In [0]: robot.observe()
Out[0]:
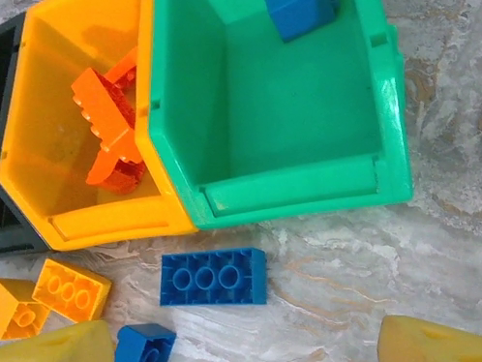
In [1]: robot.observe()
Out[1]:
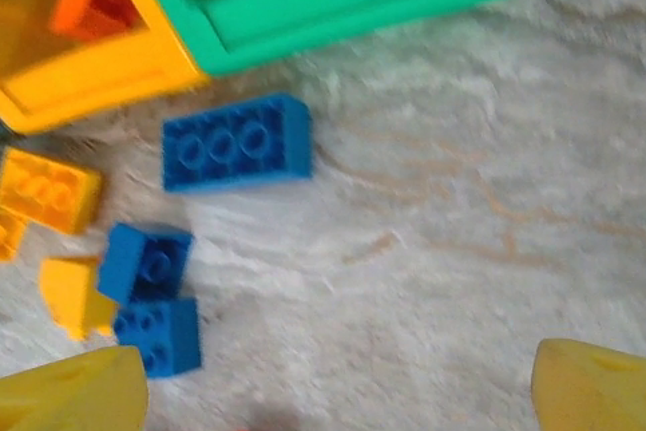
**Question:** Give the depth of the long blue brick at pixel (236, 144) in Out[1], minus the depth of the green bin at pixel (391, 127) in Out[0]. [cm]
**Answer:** 4.9 cm

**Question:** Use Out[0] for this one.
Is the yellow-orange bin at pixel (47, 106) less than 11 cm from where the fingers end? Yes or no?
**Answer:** No

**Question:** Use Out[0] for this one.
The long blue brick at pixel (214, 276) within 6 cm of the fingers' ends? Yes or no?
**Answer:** No

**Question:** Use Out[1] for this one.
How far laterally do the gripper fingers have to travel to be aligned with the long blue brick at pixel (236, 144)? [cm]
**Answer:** Left by 4.0 cm

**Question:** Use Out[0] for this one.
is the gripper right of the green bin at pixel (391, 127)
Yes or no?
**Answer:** No

